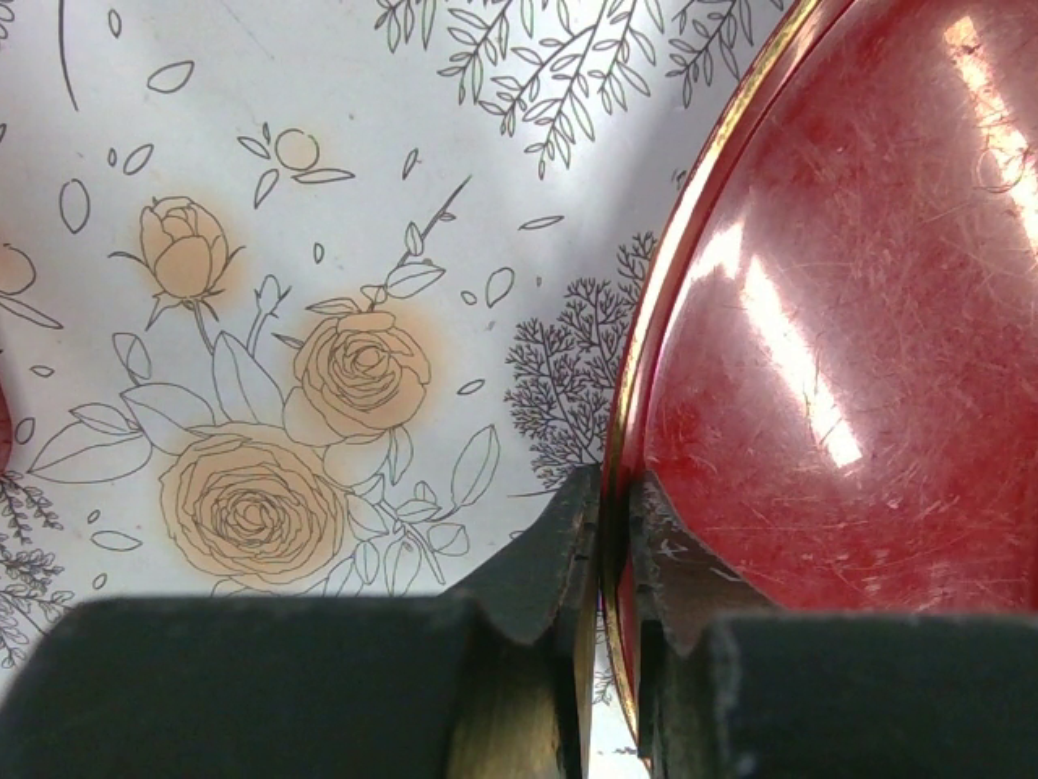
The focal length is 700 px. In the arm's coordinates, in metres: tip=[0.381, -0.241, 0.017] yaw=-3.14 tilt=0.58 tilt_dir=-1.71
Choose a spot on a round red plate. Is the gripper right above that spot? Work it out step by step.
Round red plate: at (985, 244)
Where the gripper would land: (611, 476)
Gap right in the picture ≈ 0.076 m
Gap up in the picture ≈ 0.050 m
Picture right, in the arm's axes = (cos(yaw), sin(yaw)) = (cos(-3.14), sin(-3.14)) = (-1.000, -0.002)
Picture up, in the arm's axes = (-sin(yaw), cos(yaw)) = (0.002, -1.000)
Move = gap right * picture right + gap up * picture up = 0.076 * (-1.000, -0.002) + 0.050 * (0.002, -1.000) = (-0.076, -0.050) m
Target = tip + move = (0.381, -0.241) + (-0.076, -0.050) = (0.305, -0.291) m
Length of the move = sqrt((-0.076)^2 + (-0.050)^2) = 0.091 m
Lined up (within 0.02 m)? 0.091 >= 0.02, so no
